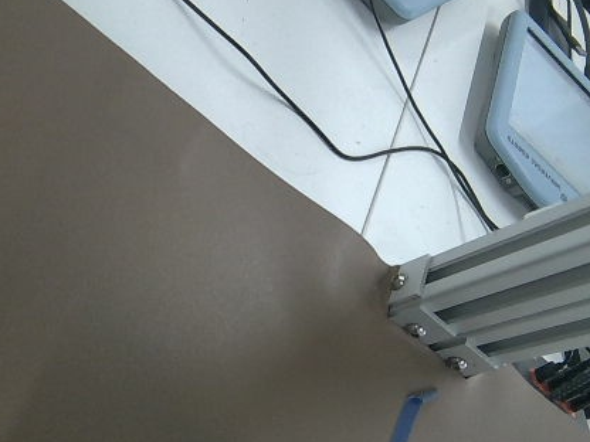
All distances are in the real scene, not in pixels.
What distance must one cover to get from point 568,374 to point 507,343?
0.760ft

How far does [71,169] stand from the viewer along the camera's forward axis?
0.263m

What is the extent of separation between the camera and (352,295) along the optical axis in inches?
12.98

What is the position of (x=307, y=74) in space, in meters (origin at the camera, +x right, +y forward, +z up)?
(0.009, 0.536, 0.117)

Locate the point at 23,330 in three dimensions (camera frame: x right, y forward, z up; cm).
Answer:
(-9.6, 22.8, -3.9)

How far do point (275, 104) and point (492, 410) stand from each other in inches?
10.55

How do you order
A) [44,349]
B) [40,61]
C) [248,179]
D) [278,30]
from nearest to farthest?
[44,349]
[40,61]
[248,179]
[278,30]

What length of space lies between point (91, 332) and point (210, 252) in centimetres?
6.6

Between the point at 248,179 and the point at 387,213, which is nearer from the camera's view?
the point at 248,179

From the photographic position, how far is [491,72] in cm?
70.2

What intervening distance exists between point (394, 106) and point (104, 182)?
373mm

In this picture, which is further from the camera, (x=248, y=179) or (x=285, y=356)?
(x=248, y=179)

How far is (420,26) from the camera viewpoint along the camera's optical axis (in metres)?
0.666

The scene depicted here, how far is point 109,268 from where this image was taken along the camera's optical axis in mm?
257

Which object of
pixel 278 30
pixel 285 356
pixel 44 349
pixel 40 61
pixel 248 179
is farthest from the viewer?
pixel 278 30

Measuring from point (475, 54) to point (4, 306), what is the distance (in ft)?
1.972

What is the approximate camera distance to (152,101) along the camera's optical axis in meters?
0.299

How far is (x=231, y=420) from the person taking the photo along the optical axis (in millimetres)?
266

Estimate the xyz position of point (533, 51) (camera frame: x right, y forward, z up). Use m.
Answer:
(0.257, 0.731, 0.182)

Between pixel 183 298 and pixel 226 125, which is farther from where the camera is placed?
pixel 226 125

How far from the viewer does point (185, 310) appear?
10.64 inches

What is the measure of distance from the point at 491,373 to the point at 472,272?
100 mm

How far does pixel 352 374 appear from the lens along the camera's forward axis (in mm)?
312
